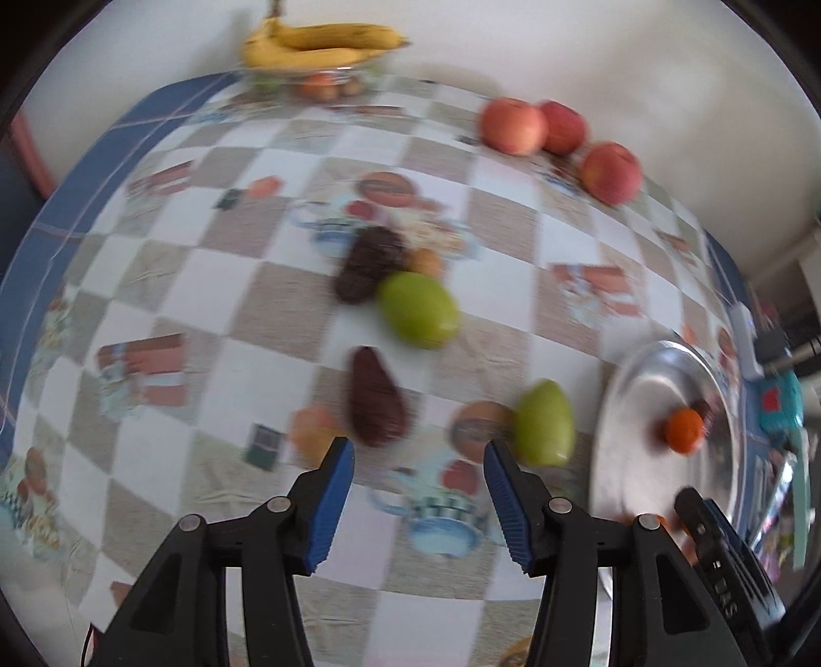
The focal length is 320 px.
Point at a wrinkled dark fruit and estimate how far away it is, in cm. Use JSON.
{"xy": [377, 413], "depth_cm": 15.2}
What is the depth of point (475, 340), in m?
0.206
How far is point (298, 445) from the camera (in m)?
0.166
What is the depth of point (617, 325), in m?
0.233
